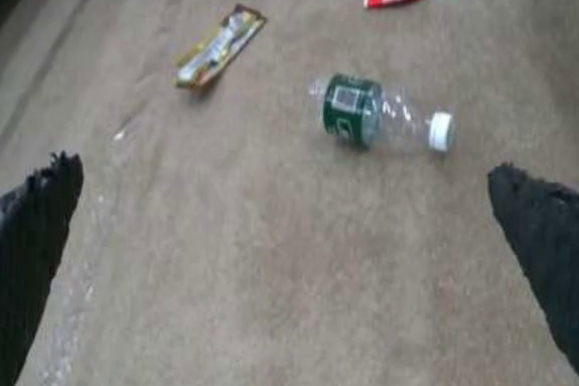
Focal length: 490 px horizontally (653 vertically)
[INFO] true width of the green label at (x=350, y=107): 67mm
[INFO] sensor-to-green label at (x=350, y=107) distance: 579mm
